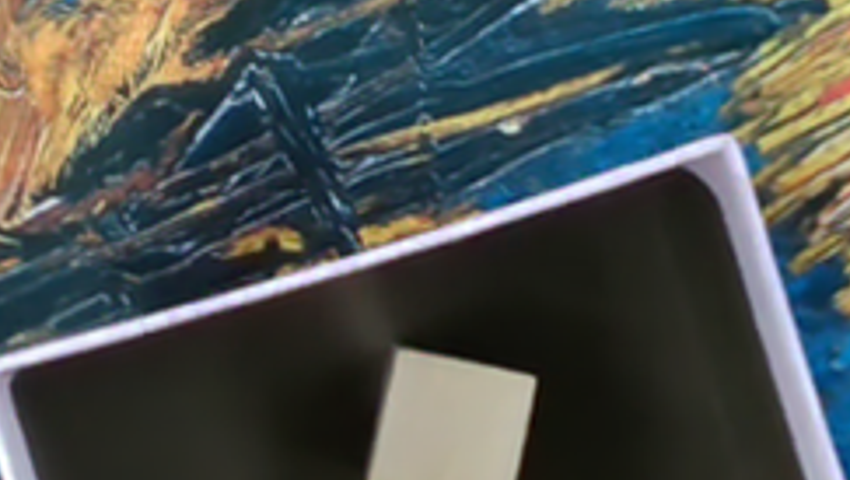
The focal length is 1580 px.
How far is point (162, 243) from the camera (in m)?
0.36
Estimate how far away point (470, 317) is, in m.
0.35
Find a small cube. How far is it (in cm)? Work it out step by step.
Pixel: (456, 408)
Edge pixels: (383, 418), (523, 447)
Size in pixels = sqrt((523 - 383)^2 + (447 - 418)^2) = 143 px
True size ≈ 3.0 cm
Distance from the camera = focal length * true size / size in pixels = 1580 * 3.0 / 143 = 33.1 cm
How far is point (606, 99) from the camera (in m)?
0.36
